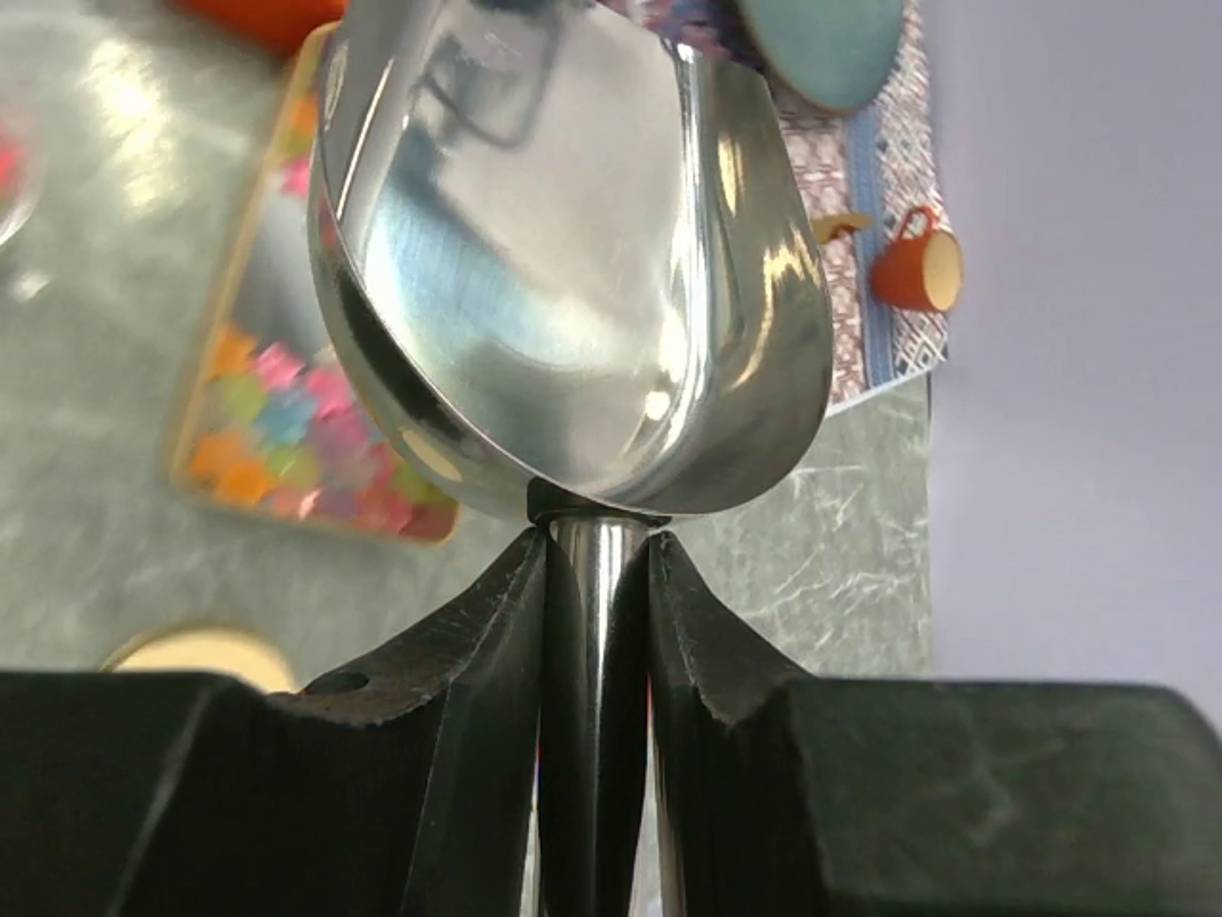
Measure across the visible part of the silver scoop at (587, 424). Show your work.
True size ≈ 9.5 cm
Opposite edges: (428, 474), (832, 350)
Size in pixels = √((832 − 428)² + (474 − 350)²) = 423 px
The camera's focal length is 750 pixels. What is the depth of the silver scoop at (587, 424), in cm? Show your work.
Distance from the camera = focal length × true size ÷ size in pixels = 750 × 9.5 ÷ 423 = 16.8 cm
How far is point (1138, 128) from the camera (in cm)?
54.9
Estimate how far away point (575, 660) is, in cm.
12.5
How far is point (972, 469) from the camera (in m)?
0.689
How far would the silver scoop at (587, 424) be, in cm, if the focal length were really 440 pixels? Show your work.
Distance from the camera = focal length × true size ÷ size in pixels = 440 × 9.5 ÷ 423 = 9.9 cm
